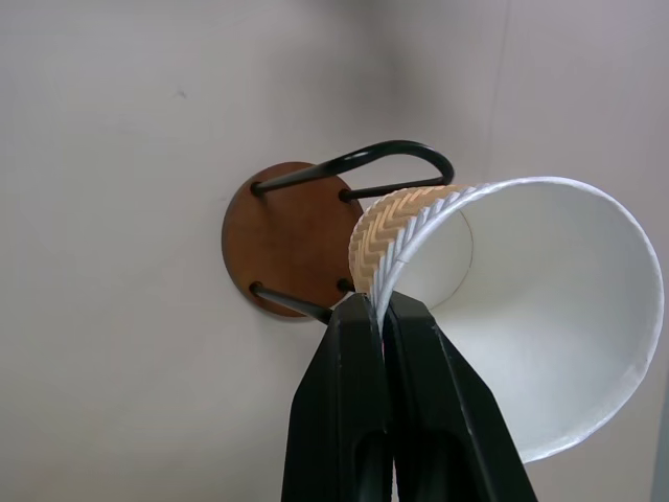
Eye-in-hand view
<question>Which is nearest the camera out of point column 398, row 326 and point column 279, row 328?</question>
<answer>point column 398, row 326</answer>
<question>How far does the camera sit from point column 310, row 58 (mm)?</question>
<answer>284 millimeters</answer>
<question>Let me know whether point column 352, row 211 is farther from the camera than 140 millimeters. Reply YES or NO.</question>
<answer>YES</answer>
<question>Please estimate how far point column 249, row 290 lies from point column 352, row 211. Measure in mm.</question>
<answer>94 millimeters</answer>
